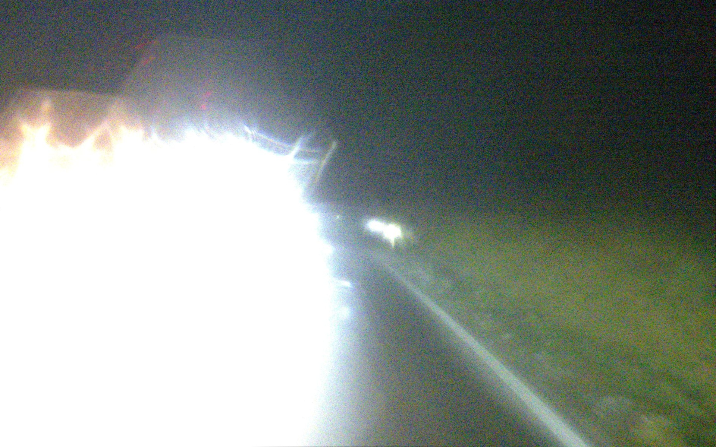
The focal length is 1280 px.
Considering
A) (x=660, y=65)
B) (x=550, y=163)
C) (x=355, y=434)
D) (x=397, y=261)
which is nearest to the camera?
(x=355, y=434)

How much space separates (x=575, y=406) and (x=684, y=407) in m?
0.79

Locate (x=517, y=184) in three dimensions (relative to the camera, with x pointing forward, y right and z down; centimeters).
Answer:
(3778, 480, -101)

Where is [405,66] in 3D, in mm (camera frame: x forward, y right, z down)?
(68175, 2651, -8089)

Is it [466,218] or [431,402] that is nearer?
[431,402]

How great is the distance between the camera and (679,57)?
21878mm

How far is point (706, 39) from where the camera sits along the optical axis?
1915cm

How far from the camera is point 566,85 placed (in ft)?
92.8

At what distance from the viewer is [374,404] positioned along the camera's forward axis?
962 centimetres

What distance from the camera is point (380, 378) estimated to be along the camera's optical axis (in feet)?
36.2

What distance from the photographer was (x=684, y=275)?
1639 centimetres

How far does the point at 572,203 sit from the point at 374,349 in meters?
14.1

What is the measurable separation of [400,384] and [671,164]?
15.9 meters

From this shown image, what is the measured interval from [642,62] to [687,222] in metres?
4.39

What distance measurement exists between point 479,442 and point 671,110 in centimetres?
1573

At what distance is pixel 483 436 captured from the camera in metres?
8.37

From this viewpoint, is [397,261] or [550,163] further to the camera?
[550,163]

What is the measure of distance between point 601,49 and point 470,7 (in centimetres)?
3208

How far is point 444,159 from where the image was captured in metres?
73.4

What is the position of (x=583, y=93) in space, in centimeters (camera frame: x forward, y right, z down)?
(2907, 519, -285)

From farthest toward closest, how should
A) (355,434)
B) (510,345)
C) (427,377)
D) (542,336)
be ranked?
(542,336) > (510,345) > (427,377) > (355,434)

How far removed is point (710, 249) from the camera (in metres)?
16.7
